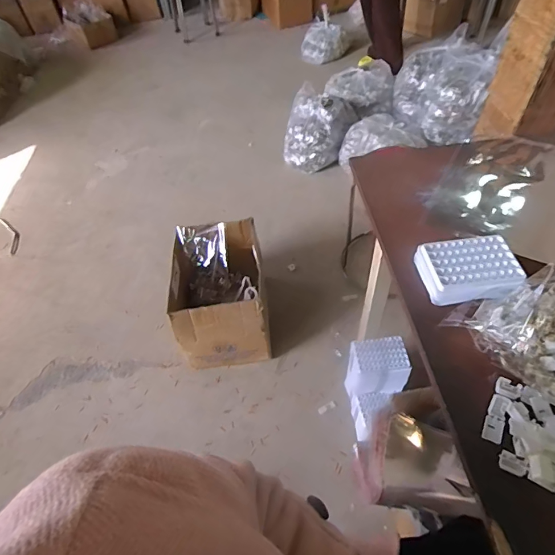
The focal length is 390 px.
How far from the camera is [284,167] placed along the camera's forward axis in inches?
78.90

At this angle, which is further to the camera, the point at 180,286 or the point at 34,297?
the point at 34,297

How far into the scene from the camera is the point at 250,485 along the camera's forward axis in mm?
387

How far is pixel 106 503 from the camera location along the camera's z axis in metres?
0.204

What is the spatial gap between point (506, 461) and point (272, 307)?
1053 millimetres

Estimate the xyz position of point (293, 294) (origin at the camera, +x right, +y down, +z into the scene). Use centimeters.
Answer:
(6.1, 6.3, 148.7)

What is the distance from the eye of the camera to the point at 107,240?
176.5 centimetres

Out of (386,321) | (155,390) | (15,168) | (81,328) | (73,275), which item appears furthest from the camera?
(15,168)

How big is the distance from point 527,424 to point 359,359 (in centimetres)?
52.6

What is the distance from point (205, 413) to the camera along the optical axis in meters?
1.253

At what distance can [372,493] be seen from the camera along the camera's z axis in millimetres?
728

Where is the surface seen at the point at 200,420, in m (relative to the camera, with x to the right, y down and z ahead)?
(-0.243, 0.449, 1.241)

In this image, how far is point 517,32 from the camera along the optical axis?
1.327m

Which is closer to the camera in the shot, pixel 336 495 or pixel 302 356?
pixel 336 495

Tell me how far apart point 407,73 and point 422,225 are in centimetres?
154.5

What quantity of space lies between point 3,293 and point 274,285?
112.3 centimetres

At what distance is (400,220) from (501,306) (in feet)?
0.789

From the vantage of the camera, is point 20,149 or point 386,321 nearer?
point 386,321

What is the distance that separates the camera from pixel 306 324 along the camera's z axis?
55.61 inches

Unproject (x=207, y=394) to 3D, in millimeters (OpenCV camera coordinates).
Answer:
(-229, 380, 1287)

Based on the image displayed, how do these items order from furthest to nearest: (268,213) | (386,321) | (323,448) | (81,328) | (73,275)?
(268,213) > (73,275) > (81,328) > (323,448) > (386,321)

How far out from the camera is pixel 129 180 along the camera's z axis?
201.1 centimetres

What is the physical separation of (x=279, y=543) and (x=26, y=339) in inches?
55.05
